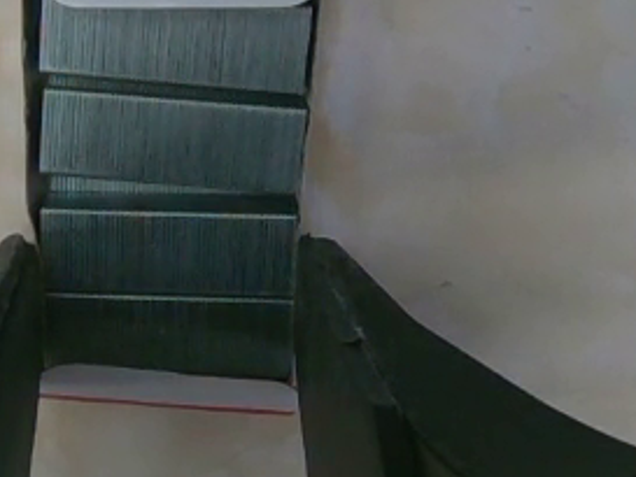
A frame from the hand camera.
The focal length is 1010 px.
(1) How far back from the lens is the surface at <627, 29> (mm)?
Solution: It's roughly 151 millimeters from the lens.
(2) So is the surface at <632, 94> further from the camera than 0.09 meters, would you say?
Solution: yes
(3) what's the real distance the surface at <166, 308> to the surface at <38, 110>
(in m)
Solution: Around 0.03 meters, point to point.
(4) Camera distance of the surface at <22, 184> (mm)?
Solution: It's 145 millimeters away.
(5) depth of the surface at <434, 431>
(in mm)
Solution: It's roughly 81 millimeters from the lens.
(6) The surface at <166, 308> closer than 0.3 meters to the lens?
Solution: yes
